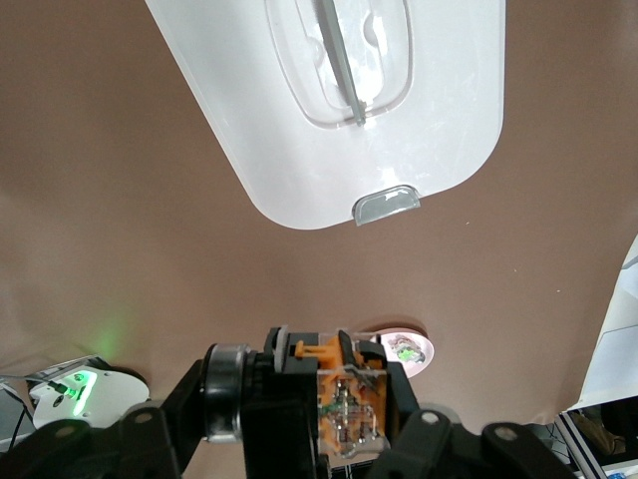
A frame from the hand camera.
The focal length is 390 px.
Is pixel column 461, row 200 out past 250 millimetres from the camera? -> Yep.
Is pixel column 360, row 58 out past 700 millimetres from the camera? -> Nope.
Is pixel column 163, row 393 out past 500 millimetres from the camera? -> Yep.
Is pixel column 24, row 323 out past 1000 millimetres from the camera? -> Nope.
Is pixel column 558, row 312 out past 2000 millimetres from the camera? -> Nope.
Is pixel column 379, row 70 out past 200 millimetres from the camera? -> Yep.
